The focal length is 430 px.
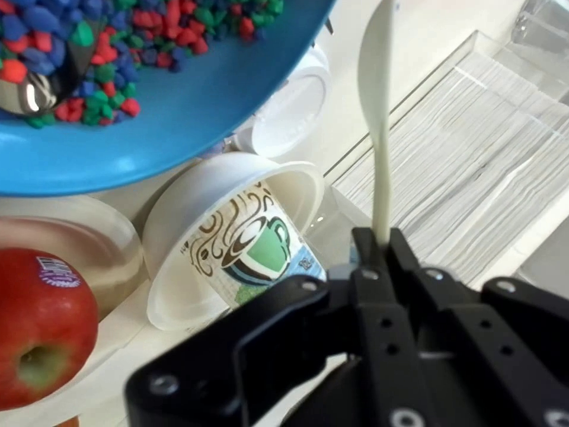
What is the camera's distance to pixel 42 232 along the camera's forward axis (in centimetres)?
23.5

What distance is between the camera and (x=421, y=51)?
0.414m

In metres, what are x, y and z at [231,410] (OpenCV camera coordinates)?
(-0.011, 0.039, 0.087)

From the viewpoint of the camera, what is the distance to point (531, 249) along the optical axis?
435mm

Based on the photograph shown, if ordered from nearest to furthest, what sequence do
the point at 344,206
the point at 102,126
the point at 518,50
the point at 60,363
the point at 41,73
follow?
1. the point at 41,73
2. the point at 102,126
3. the point at 60,363
4. the point at 344,206
5. the point at 518,50

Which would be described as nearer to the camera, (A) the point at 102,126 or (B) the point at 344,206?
(A) the point at 102,126

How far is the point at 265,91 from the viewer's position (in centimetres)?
18.1

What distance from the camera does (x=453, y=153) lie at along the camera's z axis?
1.487ft

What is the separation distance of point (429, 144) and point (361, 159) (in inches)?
2.92

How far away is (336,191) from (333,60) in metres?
0.174

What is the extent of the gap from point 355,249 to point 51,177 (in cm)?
10.4

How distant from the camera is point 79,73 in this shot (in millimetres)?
143

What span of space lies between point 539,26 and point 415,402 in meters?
0.616

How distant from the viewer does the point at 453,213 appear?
0.429 meters

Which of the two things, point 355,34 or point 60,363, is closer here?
point 60,363

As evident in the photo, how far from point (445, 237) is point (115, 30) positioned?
35.9 cm

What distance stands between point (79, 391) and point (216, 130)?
208mm

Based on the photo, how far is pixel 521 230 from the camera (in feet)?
1.342

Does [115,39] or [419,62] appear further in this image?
[419,62]

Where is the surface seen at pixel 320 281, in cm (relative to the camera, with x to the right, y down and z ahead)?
(1.1, 2.0, 12.4)

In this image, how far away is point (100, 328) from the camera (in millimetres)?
276

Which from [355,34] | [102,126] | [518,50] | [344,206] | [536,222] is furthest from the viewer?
[518,50]

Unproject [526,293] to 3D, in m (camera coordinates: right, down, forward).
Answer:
(0.066, 0.022, 0.116)
